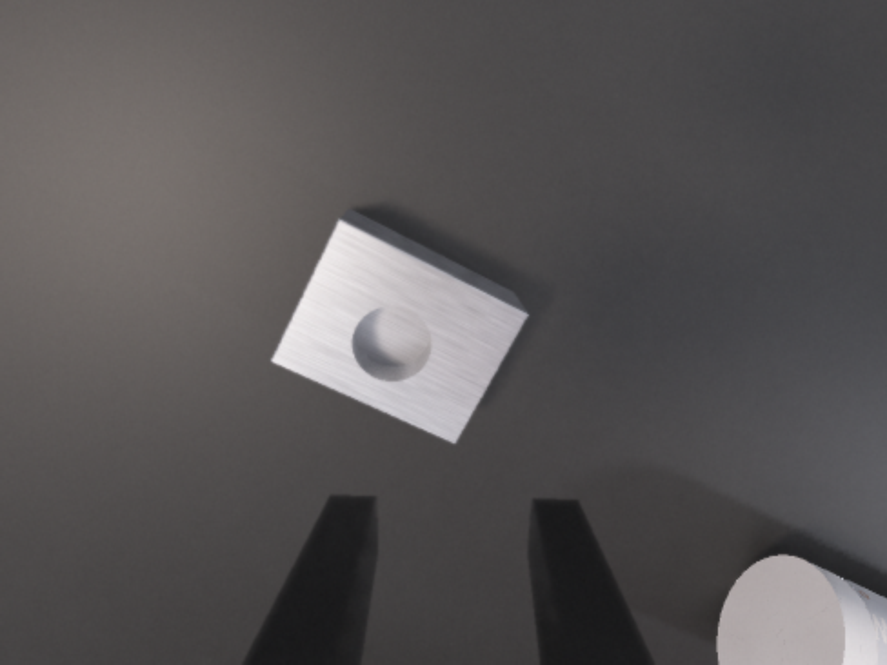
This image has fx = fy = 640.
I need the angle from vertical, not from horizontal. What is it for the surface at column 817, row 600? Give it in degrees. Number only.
0
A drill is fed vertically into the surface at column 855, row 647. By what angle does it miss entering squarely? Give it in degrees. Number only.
40
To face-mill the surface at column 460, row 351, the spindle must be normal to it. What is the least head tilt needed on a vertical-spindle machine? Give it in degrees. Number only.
0
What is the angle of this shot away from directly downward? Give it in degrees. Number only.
17
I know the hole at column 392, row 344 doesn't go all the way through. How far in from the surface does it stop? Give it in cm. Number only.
1.5
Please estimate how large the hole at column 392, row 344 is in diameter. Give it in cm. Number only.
2.6
